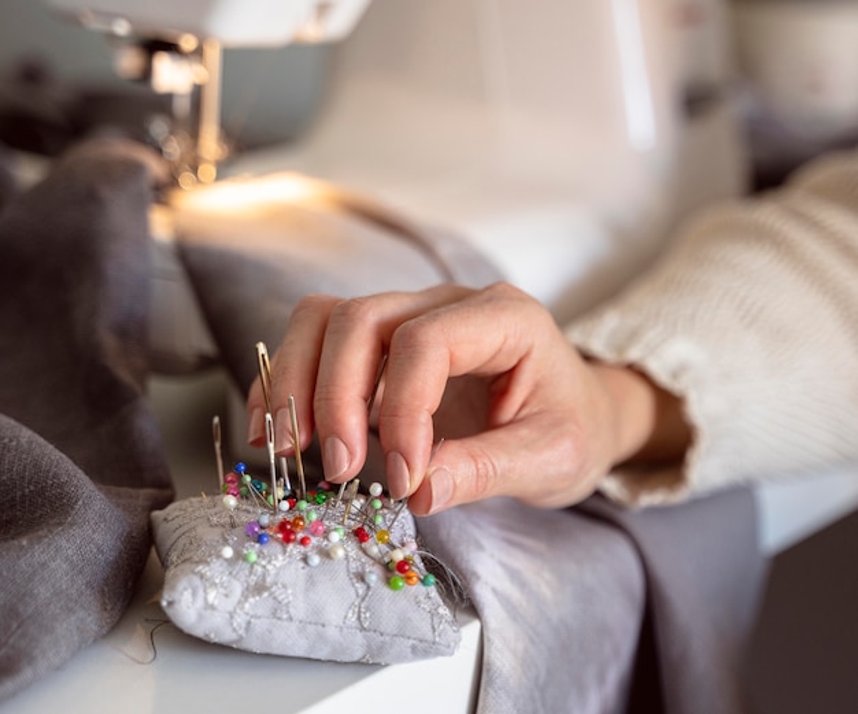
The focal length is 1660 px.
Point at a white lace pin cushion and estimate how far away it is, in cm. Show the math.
Pixel: (300, 581)
Edges: (155, 546), (454, 620)
Size in pixels = √((454 − 155)² + (620 − 546)²) = 308 px
Physical size ≈ 10.0 cm
Distance = focal length × physical size / size in pixels = 1660 × 10.0 / 308 = 53.9 cm
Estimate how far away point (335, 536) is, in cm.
55.2
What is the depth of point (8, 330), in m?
0.699
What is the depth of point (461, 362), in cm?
58.8
